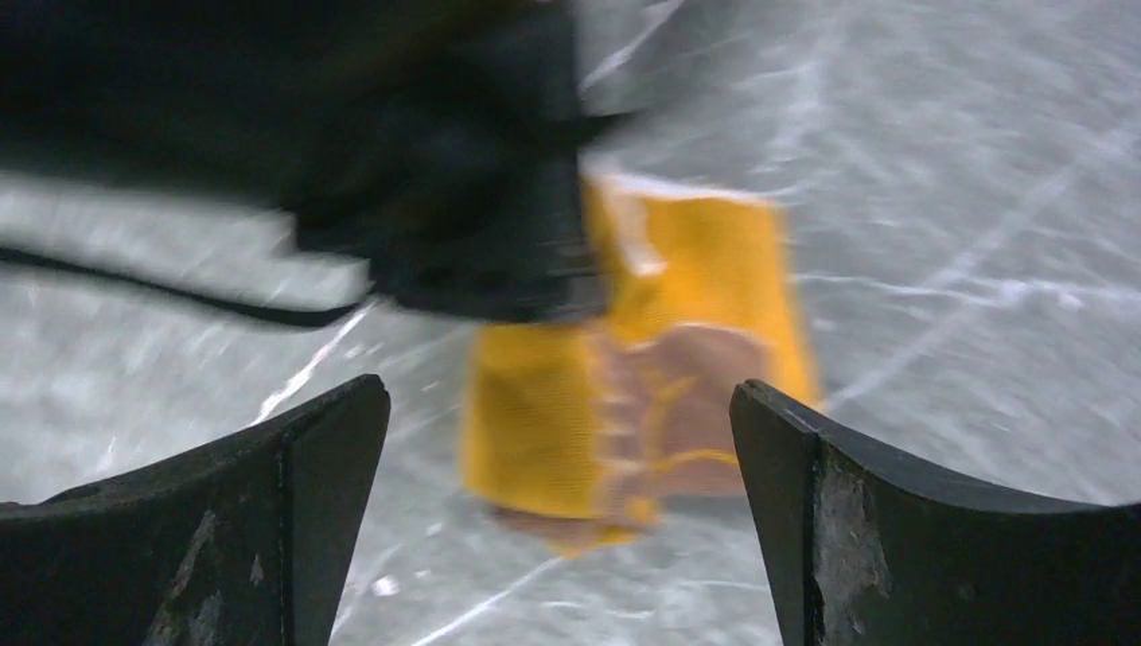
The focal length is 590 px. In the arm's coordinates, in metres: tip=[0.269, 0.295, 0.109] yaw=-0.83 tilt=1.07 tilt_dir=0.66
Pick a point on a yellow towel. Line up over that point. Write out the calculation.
Yellow towel: at (596, 407)
Where the gripper would land: (539, 405)
Offset right in the image ≈ 0.021 m
Offset up in the image ≈ 0.000 m
Image right, in the arm's axes = (cos(yaw), sin(yaw)) = (cos(-0.83), sin(-0.83)) = (0.675, -0.738)
Image up, in the arm's axes = (-sin(yaw), cos(yaw)) = (0.738, 0.675)
Move = offset right × image right + offset up × image up = 0.021 × (0.675, -0.738) + 0.000 × (0.738, 0.675) = (0.014, -0.015) m
Target = tip + move = (0.269, 0.295) + (0.014, -0.015) = (0.283, 0.280) m
Distance to move = √(0.014² + (-0.015)²) = 0.021 m
Already lined up (within 0.02 m)? 0.021 ≥ 0.02, so no
